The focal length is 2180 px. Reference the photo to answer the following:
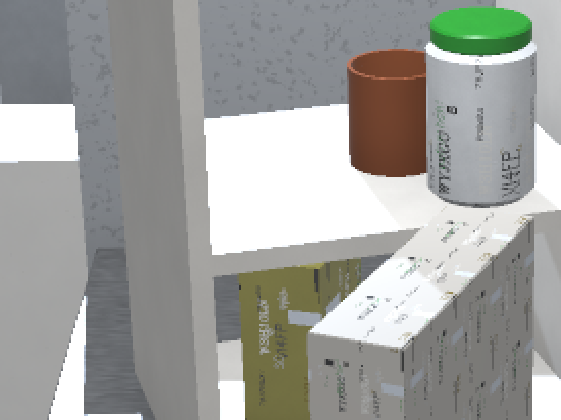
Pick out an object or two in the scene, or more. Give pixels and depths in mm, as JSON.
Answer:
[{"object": "mug", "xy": [388, 113], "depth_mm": 1624}]

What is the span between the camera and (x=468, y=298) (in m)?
1.21

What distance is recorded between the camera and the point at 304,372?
1639 mm

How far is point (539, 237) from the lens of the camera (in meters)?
1.77

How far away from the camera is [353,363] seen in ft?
3.76

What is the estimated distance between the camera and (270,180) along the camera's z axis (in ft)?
5.40

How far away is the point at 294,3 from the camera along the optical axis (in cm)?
200.1

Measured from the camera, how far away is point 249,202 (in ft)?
5.26

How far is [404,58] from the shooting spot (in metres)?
1.68
